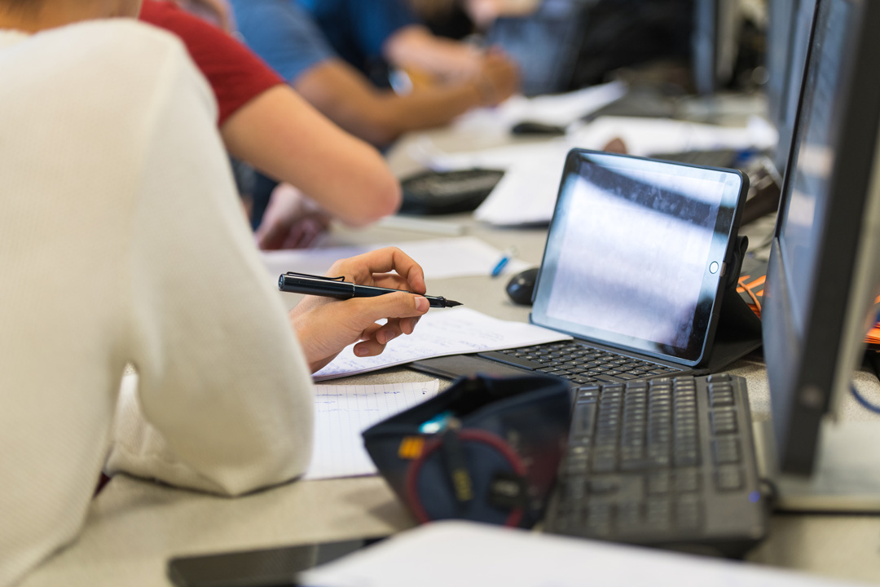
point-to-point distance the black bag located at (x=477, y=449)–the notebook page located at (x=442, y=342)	34 centimeters
